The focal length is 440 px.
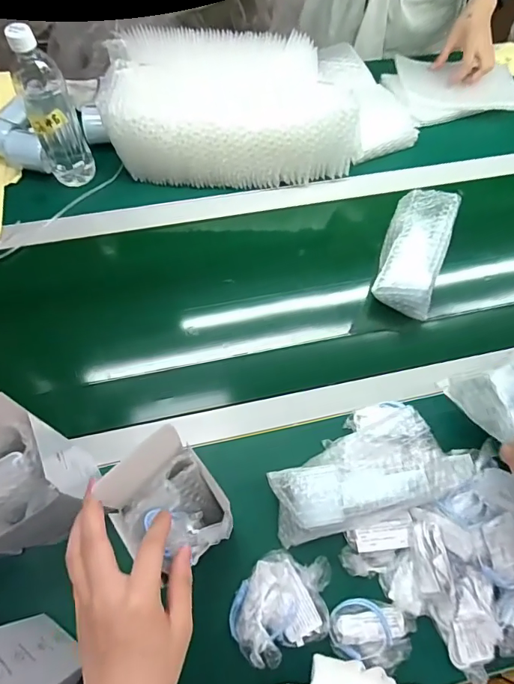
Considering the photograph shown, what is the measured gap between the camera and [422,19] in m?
0.843

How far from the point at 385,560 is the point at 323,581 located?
7.3cm

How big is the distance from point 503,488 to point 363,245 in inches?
30.03

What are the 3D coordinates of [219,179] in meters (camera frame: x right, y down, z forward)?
(-0.059, -0.258, 0.705)

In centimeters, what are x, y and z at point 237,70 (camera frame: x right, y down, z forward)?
(-2.9, -41.5, 67.7)

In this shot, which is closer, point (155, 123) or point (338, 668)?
point (338, 668)

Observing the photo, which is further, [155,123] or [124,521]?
[155,123]

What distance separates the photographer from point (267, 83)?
672 millimetres

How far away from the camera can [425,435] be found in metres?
0.508

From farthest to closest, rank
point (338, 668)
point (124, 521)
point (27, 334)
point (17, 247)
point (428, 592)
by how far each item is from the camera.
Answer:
point (27, 334), point (17, 247), point (428, 592), point (338, 668), point (124, 521)

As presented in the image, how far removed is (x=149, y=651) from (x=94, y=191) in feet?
2.099

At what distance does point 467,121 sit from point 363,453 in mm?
699

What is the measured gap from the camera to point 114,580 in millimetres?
286

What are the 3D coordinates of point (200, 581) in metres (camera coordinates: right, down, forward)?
(-0.062, 0.262, 0.486)

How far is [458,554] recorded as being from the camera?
1.574ft

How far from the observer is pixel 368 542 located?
49.5 cm

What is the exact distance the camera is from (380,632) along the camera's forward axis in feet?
1.519

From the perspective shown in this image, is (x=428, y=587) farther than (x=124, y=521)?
Yes

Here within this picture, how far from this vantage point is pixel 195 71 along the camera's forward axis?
673 millimetres

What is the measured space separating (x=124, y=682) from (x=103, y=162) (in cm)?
70.6

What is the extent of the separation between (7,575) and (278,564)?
1.106 ft

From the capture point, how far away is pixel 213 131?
2.067 ft

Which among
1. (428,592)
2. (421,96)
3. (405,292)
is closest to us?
(428,592)
